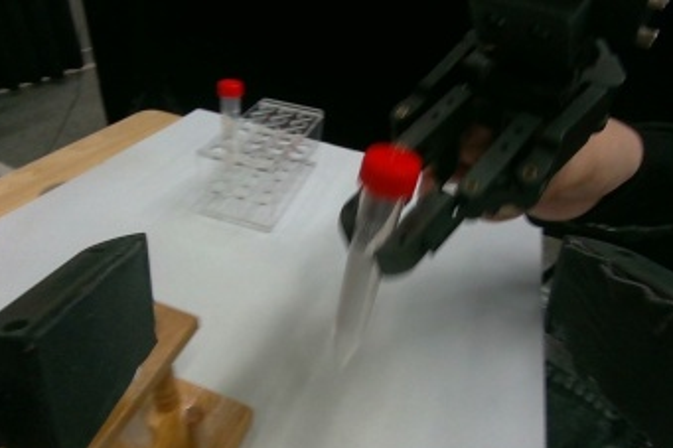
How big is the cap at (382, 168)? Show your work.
Real size ~ 2.0 cm
Edges: (361, 163), (417, 177)
Apparent size = sqrt((417 - 361)**2 + (177 - 163)**2) = 58 px
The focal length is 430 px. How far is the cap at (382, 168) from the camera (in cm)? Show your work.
Distance = focal length * real size / apparent size = 430 * 2.0 / 58 = 14.8 cm
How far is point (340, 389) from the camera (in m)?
0.300
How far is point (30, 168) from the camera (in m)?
0.523
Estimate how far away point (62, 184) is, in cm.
50.2
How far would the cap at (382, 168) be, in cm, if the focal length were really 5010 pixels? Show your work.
Distance = focal length * real size / apparent size = 5010 * 2.0 / 58 = 172.8 cm
